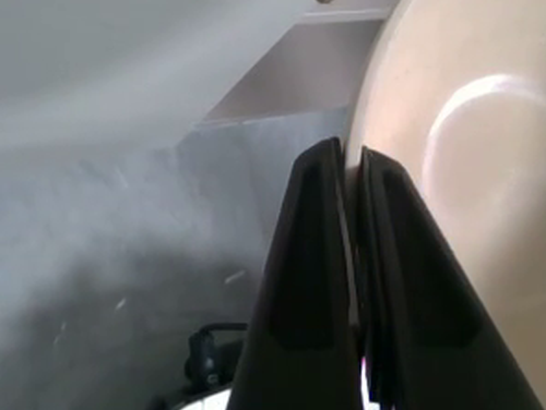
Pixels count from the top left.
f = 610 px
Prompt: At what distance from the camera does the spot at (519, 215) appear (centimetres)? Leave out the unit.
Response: 19.2

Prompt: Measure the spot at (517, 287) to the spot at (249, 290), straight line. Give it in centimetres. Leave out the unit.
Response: 66.3

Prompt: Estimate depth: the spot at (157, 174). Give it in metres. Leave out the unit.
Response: 0.805

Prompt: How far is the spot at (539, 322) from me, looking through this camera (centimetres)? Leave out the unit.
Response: 19.0

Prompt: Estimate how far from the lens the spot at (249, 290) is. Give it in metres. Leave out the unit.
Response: 0.840

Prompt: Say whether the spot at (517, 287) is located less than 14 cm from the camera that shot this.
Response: no

